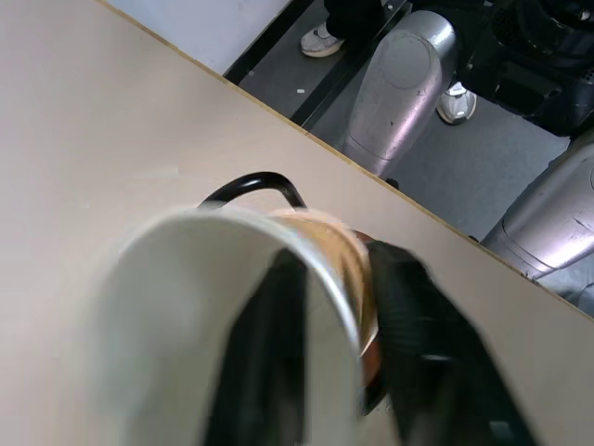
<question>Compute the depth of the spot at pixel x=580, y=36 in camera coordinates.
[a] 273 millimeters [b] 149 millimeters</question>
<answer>a</answer>
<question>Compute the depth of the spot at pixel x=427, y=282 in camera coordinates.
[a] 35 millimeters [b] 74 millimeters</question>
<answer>b</answer>
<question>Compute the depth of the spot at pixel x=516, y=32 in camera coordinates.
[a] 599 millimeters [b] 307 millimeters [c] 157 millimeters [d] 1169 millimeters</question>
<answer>b</answer>
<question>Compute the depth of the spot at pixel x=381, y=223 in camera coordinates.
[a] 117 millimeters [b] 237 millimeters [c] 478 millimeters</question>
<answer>b</answer>
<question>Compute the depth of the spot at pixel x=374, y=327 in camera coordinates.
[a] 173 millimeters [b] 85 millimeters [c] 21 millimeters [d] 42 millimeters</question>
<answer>b</answer>
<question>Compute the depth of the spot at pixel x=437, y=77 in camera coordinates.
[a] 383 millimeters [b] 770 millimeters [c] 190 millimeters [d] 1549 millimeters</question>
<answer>a</answer>
